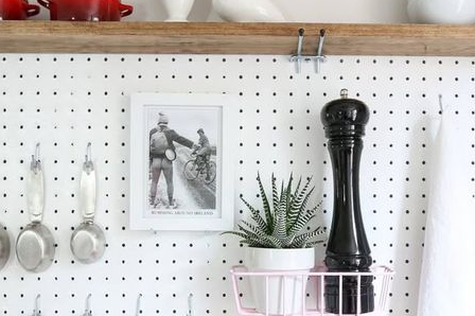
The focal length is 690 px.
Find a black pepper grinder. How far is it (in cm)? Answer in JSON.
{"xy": [347, 208], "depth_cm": 96.4}
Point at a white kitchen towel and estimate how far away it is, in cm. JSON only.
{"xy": [453, 311], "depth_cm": 97.6}
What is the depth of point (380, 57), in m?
1.034
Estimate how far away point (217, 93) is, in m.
1.028
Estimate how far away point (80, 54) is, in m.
1.029
